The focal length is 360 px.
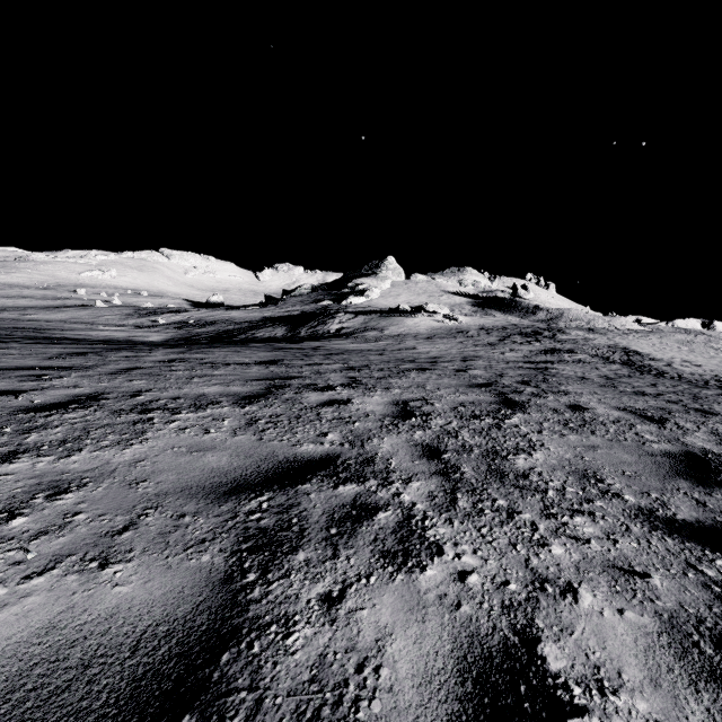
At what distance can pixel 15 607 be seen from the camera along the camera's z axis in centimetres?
145

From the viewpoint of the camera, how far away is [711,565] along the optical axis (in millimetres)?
2090

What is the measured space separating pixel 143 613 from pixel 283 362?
26.0 ft

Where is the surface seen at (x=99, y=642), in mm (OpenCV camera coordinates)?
(-966, 1042, 1336)

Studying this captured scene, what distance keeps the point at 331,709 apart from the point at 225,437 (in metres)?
2.65

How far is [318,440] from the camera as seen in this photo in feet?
11.9

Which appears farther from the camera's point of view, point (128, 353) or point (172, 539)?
point (128, 353)

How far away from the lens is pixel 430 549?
204 centimetres

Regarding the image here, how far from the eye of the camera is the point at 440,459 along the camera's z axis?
338 centimetres

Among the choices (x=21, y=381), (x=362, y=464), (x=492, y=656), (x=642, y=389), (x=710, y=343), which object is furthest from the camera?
(x=710, y=343)

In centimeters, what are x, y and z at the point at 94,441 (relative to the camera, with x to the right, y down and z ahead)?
(-231, 70, 313)

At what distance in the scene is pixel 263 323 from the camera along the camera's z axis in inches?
1473

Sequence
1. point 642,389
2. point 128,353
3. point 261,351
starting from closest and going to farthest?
point 128,353 → point 642,389 → point 261,351

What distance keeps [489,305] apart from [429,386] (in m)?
62.3

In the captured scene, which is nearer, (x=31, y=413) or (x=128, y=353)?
(x=31, y=413)

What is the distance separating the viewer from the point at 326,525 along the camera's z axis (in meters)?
2.19

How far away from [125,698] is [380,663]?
85cm

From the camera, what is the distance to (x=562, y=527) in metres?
2.38

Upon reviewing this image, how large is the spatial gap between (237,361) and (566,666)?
841 centimetres

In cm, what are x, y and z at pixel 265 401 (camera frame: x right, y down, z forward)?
(-131, 55, 496)

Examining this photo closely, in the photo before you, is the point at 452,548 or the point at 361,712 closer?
the point at 361,712

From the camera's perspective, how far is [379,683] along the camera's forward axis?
4.18 feet

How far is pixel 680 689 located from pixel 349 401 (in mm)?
4305
